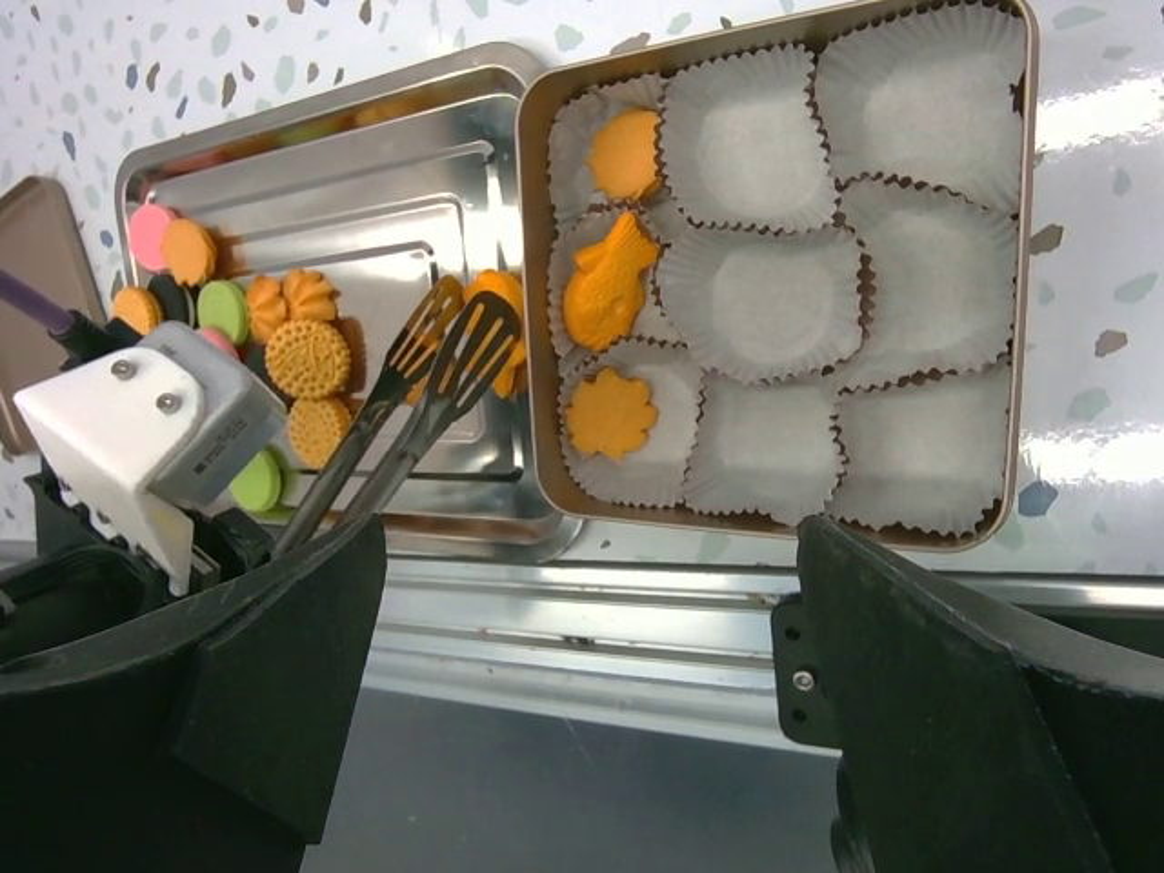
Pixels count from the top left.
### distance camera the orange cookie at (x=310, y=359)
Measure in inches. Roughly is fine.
16 inches from the camera.

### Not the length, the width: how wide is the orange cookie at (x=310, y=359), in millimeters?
About 48 millimeters.

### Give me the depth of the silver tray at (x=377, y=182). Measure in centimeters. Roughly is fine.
40 centimeters, roughly.

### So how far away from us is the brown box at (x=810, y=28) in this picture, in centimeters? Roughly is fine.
The camera is 25 centimeters from the brown box at (x=810, y=28).

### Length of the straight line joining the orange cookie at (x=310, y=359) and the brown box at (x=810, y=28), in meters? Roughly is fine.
Roughly 0.31 meters in a straight line.

